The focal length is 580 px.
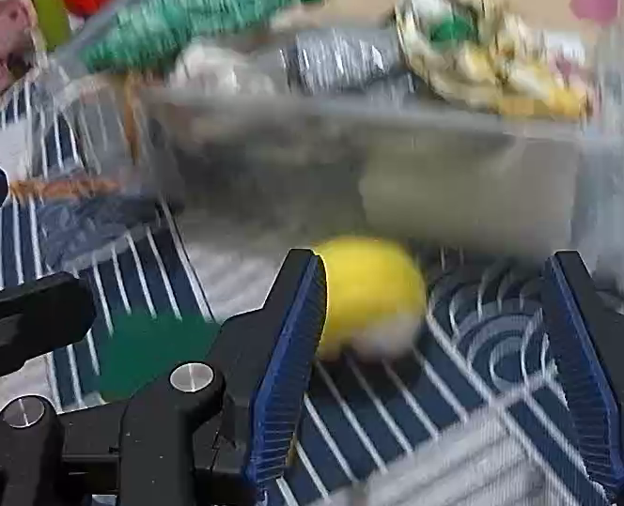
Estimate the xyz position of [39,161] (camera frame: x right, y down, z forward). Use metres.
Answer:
(-0.163, -0.045, 0.316)

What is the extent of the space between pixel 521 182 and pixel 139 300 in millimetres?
161

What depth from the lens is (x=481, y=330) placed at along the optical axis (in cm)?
19.8

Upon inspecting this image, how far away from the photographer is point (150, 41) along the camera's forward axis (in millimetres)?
209

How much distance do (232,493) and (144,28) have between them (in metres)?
0.188

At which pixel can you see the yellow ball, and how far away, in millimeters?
[371,294], 173 millimeters

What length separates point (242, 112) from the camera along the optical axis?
0.636 feet

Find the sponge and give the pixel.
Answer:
(146,350)

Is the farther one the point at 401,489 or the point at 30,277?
the point at 30,277

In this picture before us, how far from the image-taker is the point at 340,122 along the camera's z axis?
0.593 feet

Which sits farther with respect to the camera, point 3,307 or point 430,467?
point 430,467

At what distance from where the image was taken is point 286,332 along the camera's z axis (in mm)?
98

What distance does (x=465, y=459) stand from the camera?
0.173m

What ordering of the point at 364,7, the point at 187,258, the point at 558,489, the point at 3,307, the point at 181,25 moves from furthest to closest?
the point at 364,7 → the point at 187,258 → the point at 181,25 → the point at 558,489 → the point at 3,307

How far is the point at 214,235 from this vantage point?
0.254 m

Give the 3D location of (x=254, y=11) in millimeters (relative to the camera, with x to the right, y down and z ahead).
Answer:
(-26, -97, 223)

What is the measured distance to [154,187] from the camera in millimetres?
265

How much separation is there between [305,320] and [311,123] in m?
0.096

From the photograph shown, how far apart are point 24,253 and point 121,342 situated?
121 mm
